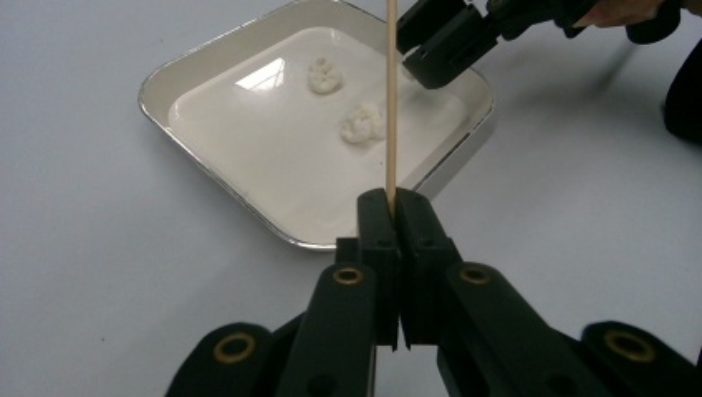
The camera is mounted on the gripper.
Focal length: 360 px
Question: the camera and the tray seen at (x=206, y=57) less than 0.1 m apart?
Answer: No.

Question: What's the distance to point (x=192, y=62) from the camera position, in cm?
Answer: ~20.5 cm.

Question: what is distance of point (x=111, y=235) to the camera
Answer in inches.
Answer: ~6.3 in.

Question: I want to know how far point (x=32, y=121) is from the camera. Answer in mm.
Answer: ~193 mm.

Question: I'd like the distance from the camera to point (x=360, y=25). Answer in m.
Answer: ~0.241 m.

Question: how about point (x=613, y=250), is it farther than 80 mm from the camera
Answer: Yes.

